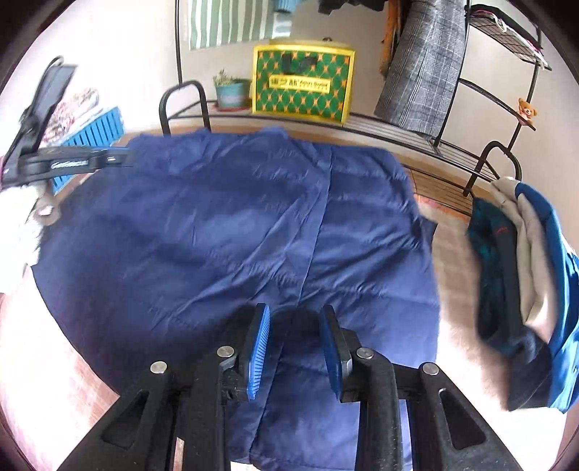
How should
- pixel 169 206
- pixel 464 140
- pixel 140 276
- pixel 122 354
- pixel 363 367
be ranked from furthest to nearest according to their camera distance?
pixel 464 140
pixel 169 206
pixel 140 276
pixel 122 354
pixel 363 367

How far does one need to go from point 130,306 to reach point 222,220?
0.108 metres

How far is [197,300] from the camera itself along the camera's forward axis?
14.5 cm

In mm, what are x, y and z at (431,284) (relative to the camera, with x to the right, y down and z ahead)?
(108, 26, 148)

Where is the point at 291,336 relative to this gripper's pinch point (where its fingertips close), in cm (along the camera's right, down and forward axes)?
(-0.1, 1.7, 0.4)

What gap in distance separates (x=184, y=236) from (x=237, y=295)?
0.249ft

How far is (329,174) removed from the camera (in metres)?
0.233

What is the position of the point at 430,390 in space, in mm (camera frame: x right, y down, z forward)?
(42, 42, 48)

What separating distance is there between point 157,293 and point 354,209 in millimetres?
181

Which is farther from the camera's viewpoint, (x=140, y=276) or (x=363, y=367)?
(x=140, y=276)

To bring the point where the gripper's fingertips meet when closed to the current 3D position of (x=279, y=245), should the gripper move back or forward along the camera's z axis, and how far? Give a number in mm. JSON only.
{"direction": "forward", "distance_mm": 46}

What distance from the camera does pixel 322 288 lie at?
15.1 cm

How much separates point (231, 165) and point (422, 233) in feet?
0.723

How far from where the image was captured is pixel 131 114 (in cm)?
117.3

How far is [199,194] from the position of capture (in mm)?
213

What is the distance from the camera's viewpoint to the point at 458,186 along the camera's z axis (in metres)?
0.871

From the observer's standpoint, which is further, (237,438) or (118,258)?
(118,258)

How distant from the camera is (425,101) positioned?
0.429 metres

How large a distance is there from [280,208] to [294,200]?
0.057 feet

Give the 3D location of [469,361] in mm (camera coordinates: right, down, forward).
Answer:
(165, 101, 139)

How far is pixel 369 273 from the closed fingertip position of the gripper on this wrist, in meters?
0.065

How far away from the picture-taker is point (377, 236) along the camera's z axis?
0.585 ft

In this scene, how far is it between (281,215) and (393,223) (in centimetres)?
10.2

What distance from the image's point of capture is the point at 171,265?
164mm

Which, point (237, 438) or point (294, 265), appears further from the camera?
point (294, 265)

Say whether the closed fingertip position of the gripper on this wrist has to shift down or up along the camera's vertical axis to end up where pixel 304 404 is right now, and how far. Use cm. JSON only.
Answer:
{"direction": "down", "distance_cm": 5.1}

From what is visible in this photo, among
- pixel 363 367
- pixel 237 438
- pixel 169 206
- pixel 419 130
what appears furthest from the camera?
pixel 419 130
